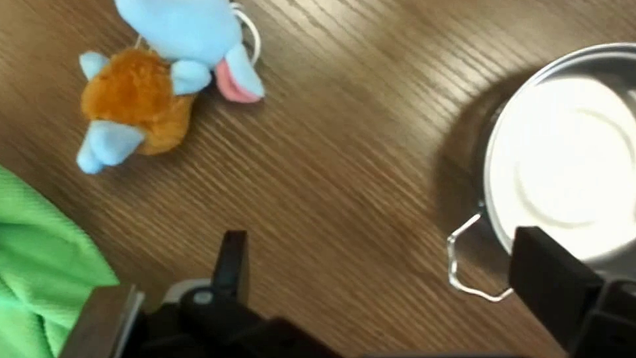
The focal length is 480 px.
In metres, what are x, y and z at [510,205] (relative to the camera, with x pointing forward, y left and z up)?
(0.224, -0.087, -0.012)

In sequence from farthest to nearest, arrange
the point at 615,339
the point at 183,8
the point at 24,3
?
the point at 24,3 > the point at 183,8 > the point at 615,339

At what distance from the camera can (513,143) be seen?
0.731 feet

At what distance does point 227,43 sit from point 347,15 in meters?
0.058

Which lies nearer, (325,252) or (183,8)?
(183,8)

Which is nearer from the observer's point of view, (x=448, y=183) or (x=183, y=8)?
(x=183, y=8)

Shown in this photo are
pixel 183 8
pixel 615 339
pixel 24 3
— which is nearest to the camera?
pixel 615 339

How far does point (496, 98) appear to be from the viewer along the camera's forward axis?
0.730 feet

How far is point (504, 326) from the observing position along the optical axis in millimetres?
227

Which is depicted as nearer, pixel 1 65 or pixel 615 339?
pixel 615 339

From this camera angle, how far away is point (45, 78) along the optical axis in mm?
220

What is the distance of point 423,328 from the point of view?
0.226 metres

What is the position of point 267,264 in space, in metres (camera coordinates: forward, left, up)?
(0.224, 0.024, -0.040)

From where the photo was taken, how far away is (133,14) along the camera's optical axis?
18.1 centimetres

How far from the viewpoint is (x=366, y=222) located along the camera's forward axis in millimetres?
224

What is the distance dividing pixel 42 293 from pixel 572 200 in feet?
0.779

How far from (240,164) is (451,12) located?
117mm

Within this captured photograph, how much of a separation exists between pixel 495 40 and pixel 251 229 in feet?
0.457

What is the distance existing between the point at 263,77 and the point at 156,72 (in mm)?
51

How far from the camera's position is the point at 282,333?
0.091 m

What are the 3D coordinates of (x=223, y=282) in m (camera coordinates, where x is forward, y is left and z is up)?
(0.119, 0.024, -0.026)

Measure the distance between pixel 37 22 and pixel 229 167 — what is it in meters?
0.110

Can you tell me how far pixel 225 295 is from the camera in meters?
0.111
